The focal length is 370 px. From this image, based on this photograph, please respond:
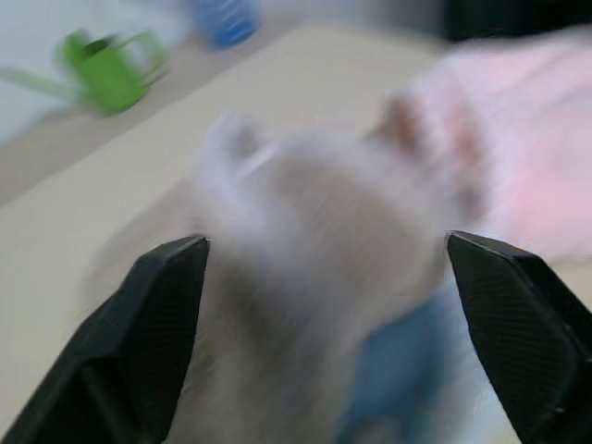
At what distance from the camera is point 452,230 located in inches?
4.03

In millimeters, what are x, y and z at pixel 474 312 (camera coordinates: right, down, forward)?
(44, 22, 87)

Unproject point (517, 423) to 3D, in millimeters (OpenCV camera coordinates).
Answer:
(45, 40, 71)

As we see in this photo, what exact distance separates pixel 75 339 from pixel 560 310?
0.08 metres

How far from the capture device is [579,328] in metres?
0.06

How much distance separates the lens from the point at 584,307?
0.206ft

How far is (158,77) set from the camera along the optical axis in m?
0.52

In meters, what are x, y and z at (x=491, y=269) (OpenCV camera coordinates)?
(0.044, 0.011, 0.080)

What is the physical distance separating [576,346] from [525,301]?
0.01 m

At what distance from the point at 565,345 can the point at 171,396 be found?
7.2 cm

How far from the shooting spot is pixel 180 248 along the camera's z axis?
0.09m

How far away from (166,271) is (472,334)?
0.240 feet

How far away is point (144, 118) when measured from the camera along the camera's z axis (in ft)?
1.44

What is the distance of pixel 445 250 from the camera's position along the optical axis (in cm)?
10.4

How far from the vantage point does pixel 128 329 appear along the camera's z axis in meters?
0.06

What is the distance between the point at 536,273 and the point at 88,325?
0.08 m

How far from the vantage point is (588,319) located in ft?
0.20
